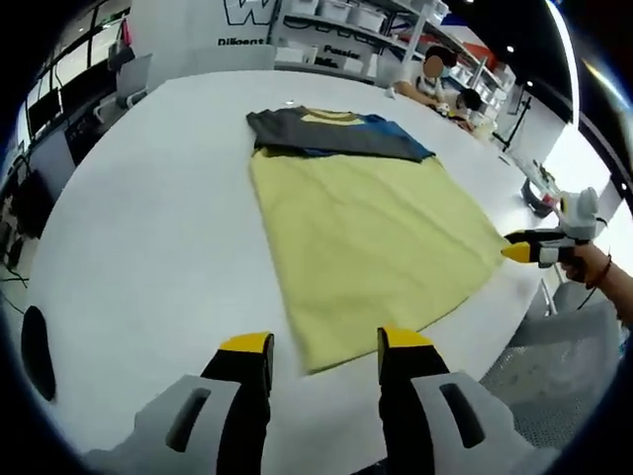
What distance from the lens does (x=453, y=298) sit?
0.173 meters

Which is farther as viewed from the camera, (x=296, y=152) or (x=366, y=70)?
(x=366, y=70)

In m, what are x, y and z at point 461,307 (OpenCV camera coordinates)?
(0.141, 0.070, 0.169)

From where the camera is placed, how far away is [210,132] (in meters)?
0.270

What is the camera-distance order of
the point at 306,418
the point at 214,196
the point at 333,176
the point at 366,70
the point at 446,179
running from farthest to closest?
the point at 366,70
the point at 446,179
the point at 333,176
the point at 214,196
the point at 306,418

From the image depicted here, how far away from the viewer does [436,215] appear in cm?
24.9

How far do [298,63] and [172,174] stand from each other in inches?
79.36

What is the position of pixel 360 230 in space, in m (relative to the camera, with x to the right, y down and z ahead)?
(0.037, -0.007, 0.199)

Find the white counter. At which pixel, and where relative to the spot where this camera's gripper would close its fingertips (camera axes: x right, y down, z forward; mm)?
[148, 237], offset (-155, -50, 20)

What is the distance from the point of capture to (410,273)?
0.181 meters

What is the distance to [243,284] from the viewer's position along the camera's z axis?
5.67 inches

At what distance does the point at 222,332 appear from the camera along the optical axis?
119 millimetres

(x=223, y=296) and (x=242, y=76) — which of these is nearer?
(x=223, y=296)

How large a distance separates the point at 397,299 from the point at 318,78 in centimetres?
94.3

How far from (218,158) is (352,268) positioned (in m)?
0.208

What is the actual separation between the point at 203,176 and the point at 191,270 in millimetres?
120

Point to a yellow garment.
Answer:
(371, 237)

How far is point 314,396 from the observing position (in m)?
0.106

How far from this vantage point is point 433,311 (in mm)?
160
